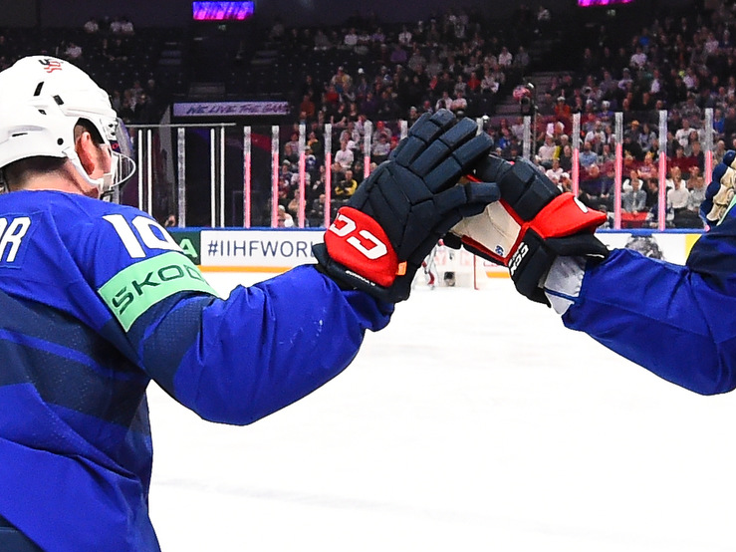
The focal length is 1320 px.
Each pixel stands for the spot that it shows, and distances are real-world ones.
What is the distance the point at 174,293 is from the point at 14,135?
1.20ft

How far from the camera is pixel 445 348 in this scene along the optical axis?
28.6ft

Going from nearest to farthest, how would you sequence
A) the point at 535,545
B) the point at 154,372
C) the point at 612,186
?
the point at 154,372 < the point at 535,545 < the point at 612,186

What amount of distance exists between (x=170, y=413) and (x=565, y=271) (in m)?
4.82

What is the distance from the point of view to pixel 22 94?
1.72 meters

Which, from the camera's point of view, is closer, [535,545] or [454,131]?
[454,131]

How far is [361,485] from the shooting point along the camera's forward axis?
4.78 meters

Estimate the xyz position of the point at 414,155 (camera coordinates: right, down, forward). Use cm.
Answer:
(6, -15, 169)

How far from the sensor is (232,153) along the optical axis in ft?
77.1

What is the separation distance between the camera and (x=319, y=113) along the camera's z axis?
2748 cm

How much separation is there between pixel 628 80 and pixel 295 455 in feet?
68.6

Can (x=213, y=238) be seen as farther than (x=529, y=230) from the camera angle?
Yes

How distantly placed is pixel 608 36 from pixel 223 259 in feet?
41.7

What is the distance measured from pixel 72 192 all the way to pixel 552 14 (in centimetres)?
2682

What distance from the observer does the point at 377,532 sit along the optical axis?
13.5 ft

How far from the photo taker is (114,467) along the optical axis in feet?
5.01

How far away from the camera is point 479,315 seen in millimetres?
11006

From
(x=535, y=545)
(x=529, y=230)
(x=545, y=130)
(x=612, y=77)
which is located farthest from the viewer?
(x=612, y=77)

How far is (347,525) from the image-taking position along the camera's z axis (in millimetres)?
4213

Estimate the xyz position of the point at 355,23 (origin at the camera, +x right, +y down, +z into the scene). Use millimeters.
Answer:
(-223, -5536, 29486)

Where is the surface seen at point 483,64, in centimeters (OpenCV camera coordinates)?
(241, -435, 2721)

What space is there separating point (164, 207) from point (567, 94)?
35.5 ft

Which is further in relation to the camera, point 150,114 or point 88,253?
point 150,114
